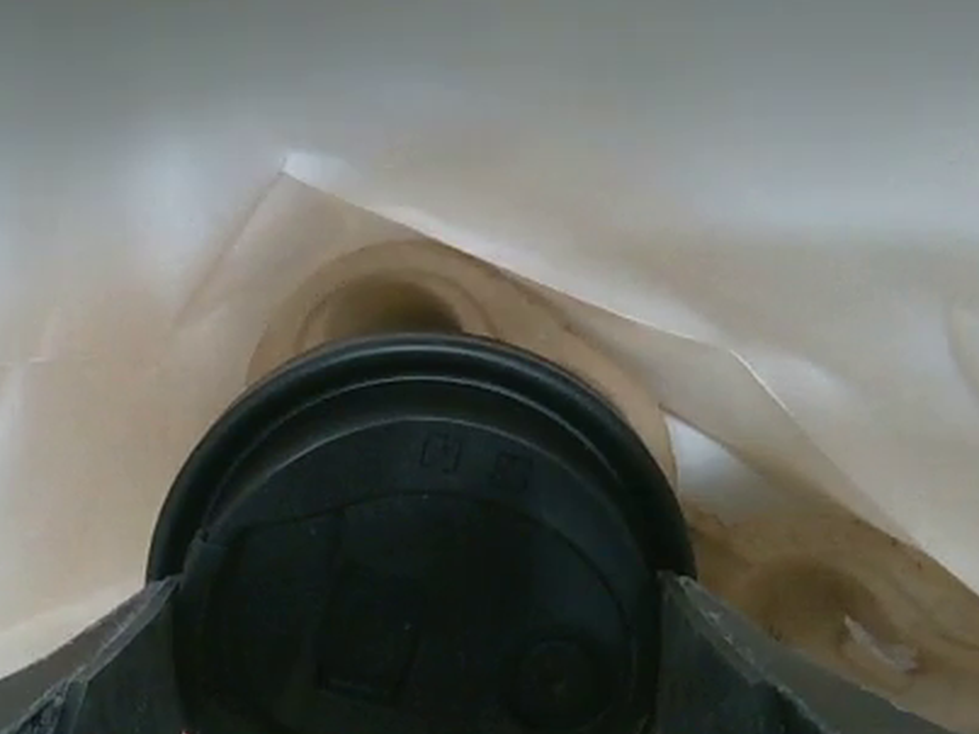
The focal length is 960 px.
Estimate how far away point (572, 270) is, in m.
0.244
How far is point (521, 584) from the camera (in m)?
0.138
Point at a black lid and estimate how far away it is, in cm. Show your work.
Location: (419, 533)
Edges: (156, 527), (656, 654)
Size in pixels = √((656 − 156)² + (654 − 527)²) = 516 px
Physical size ≈ 7.8 cm
Distance = focal length × physical size / size in pixels = 960 × 7.8 / 516 = 14.5 cm
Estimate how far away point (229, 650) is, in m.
0.138
